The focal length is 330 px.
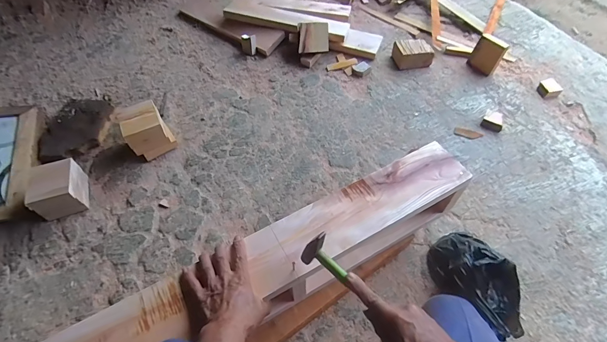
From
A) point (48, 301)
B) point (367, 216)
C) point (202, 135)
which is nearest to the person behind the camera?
point (367, 216)

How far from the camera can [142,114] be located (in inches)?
35.99

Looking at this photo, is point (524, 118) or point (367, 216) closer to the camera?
point (367, 216)

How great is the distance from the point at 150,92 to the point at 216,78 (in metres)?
0.22

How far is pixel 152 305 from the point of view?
527mm

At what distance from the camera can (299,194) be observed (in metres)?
0.89

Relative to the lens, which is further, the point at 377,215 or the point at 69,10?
the point at 69,10

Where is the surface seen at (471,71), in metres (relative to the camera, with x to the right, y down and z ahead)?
(0.597, -0.353, 1.169)

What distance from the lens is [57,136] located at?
3.235 ft

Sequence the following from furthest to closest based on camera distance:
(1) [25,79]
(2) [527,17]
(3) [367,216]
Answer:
(2) [527,17], (1) [25,79], (3) [367,216]

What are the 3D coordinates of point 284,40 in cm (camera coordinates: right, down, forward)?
(-7.0, -48.9, 123.5)

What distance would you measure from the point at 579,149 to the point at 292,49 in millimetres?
975

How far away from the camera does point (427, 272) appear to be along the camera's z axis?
2.522 feet

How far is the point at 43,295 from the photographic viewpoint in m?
0.74

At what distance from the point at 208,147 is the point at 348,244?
0.58 meters

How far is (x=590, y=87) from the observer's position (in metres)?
1.12

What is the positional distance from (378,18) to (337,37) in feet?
1.04

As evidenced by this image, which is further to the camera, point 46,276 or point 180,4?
point 180,4

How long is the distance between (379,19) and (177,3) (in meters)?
0.86

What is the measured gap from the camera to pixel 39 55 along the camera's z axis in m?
1.22

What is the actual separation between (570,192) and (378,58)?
72.6 cm

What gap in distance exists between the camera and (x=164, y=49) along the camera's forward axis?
1.25 m

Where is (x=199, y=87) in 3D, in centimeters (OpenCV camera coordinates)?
(-36.1, -28.9, 113.9)
